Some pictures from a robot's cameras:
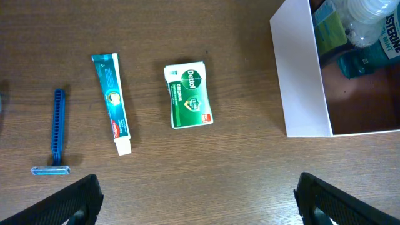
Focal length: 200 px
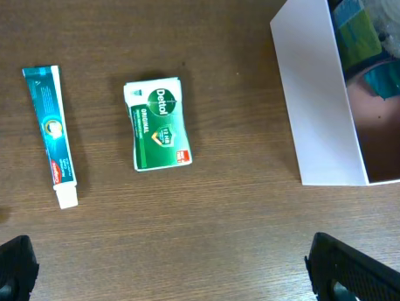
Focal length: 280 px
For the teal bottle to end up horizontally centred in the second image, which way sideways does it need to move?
left
